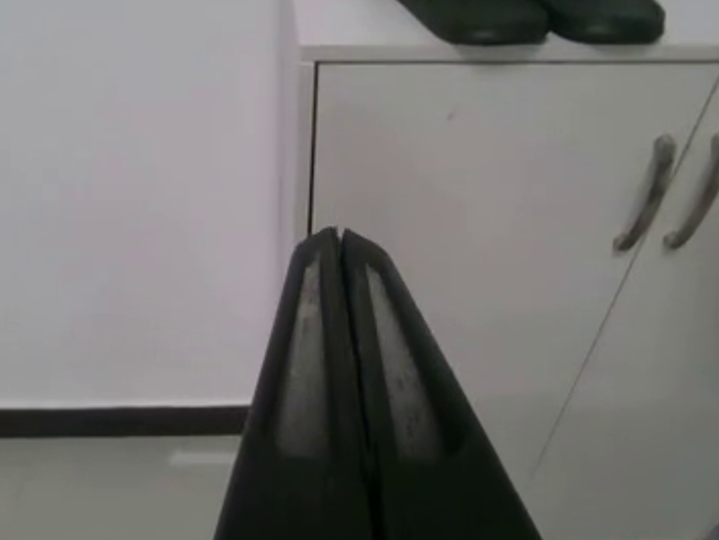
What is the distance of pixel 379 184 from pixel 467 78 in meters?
0.074

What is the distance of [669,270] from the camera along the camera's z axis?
1.541ft

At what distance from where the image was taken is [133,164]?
624mm

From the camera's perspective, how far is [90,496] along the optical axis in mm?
814

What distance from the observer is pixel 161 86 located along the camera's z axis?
22.94 inches

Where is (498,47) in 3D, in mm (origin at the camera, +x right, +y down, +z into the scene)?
(67, -110, 341)

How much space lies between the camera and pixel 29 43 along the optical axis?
1.777ft

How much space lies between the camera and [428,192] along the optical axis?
1.286 ft

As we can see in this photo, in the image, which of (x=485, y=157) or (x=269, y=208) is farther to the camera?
(x=269, y=208)

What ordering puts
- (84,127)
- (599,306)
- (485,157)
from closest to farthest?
1. (485,157)
2. (599,306)
3. (84,127)

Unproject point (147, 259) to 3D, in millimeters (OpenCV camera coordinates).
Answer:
(-230, -11, 698)

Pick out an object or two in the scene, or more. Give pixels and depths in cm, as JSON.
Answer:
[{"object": "door handles", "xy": [652, 196], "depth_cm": 41.3}]

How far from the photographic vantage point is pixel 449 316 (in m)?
0.466

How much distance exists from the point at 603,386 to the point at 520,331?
0.362 feet

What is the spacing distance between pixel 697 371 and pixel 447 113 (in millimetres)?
332

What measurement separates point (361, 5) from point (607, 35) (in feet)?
0.416

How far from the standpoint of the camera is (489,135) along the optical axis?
0.375 metres

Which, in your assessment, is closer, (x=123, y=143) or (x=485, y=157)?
(x=485, y=157)
